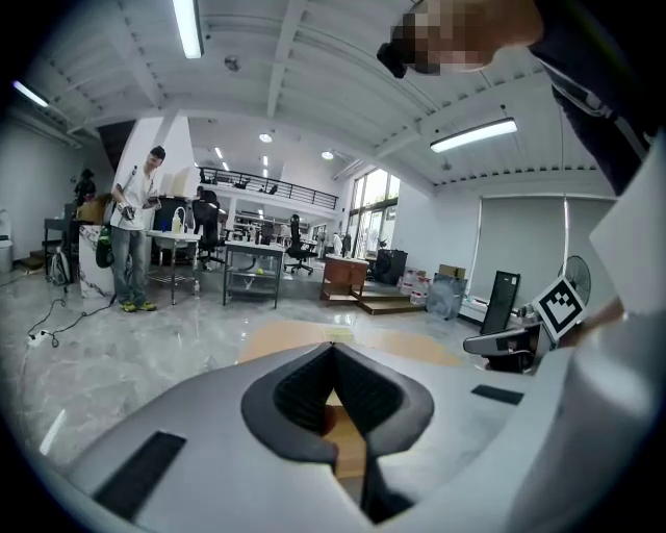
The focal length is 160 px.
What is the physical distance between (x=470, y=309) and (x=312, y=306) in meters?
3.023

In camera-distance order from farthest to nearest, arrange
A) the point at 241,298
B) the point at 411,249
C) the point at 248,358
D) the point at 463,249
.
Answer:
the point at 411,249 → the point at 463,249 → the point at 241,298 → the point at 248,358

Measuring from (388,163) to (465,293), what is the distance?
299.7cm

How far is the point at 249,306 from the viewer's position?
5.923ft

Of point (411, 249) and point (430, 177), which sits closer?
point (430, 177)

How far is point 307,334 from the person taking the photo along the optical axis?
2.267 feet

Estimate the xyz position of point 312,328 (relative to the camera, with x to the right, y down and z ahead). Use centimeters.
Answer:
(-9.5, 32.0, 75.9)

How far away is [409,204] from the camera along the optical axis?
405.5cm

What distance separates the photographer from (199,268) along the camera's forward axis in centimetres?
189.7

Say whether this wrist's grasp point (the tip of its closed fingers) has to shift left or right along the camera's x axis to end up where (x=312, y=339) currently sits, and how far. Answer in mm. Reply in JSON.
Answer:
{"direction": "left", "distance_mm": 92}

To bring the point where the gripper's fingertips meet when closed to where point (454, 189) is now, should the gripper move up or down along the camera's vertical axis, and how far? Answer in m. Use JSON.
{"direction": "up", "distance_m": 1.788}

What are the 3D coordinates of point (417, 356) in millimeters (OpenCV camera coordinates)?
(394, 418, 605)

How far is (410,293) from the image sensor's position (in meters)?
3.115

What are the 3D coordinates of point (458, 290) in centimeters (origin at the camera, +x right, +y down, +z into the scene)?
(235.2, 47.7, 242.8)

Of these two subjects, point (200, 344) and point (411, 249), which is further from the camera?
point (411, 249)

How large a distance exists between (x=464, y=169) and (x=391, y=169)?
150.5cm

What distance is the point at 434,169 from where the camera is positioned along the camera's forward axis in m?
2.628

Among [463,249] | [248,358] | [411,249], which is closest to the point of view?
[248,358]

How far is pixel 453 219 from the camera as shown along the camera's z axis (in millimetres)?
2932

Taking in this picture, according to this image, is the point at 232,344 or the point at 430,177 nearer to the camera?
the point at 232,344

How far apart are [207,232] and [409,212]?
183.42 inches

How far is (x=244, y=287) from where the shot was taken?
6.247 ft

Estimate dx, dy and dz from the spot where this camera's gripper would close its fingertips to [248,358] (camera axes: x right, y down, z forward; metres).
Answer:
(-0.290, 0.263, 0.339)

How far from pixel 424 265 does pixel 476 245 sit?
51.64 inches

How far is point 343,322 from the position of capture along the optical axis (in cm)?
190.7

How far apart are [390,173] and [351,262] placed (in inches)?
84.14

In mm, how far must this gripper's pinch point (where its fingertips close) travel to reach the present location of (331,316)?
1999
